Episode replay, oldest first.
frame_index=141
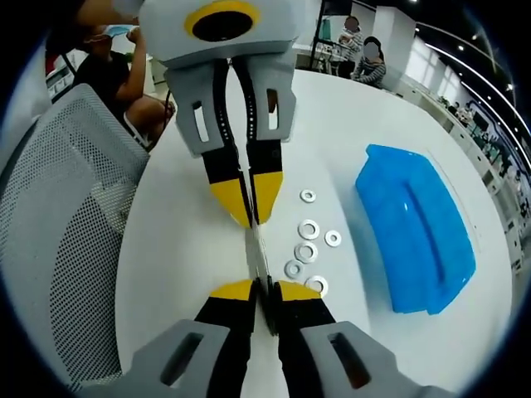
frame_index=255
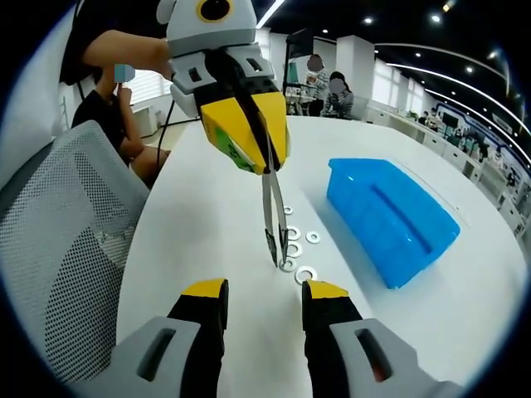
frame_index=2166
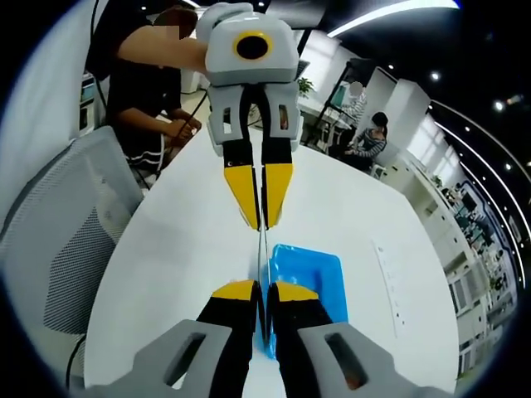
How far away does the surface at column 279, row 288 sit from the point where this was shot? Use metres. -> The depth is 0.095 m.
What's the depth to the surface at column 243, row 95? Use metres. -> I'd estimate 0.133 m.
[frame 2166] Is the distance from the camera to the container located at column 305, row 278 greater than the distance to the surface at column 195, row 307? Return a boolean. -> true
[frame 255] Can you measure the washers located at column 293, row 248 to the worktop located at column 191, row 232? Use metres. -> Around 0.108 m, point to point.
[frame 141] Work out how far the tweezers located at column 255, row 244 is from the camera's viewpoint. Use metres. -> Estimated at 0.139 m.
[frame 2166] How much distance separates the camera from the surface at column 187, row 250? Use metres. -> The depth is 0.251 m.
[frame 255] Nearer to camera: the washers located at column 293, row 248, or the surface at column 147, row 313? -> Looks like the surface at column 147, row 313.
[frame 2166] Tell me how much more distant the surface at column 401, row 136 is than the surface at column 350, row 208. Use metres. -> The gap is 2.495 m.
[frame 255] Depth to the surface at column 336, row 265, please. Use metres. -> Roughly 0.148 m.
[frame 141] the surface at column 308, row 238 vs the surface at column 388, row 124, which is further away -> Looks like the surface at column 388, row 124.
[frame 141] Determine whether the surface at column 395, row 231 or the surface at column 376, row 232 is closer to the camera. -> The surface at column 395, row 231, by the look of it.
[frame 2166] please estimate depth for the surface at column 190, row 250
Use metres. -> Estimated at 0.253 m.
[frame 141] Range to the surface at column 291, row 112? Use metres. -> About 0.099 m.
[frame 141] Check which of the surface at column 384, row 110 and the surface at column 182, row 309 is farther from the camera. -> Probably the surface at column 384, row 110.
